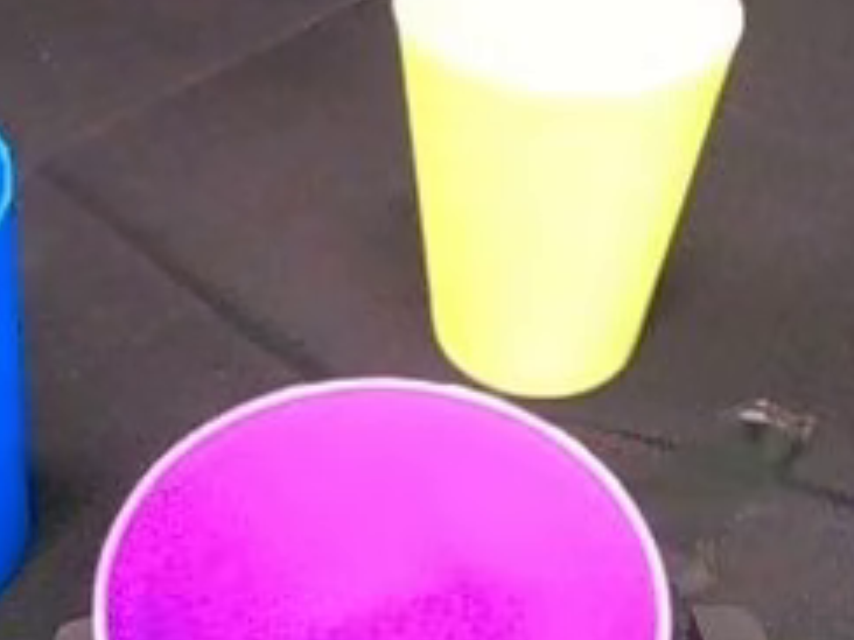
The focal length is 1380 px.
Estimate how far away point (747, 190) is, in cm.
34.4
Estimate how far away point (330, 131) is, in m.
0.368
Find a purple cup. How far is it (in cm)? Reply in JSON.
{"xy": [386, 603], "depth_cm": 19.1}
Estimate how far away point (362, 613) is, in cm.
19.2
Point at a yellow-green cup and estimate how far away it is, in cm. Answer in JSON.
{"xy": [565, 47], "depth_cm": 28.5}
